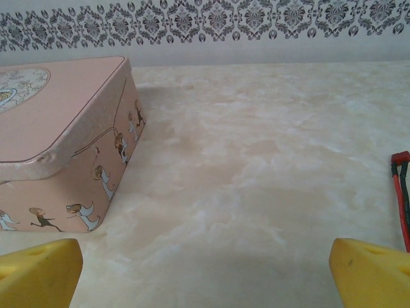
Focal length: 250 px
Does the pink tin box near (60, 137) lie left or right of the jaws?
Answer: Pretty sure it's left.
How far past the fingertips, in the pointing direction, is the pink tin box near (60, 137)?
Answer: Estimated 95 mm.
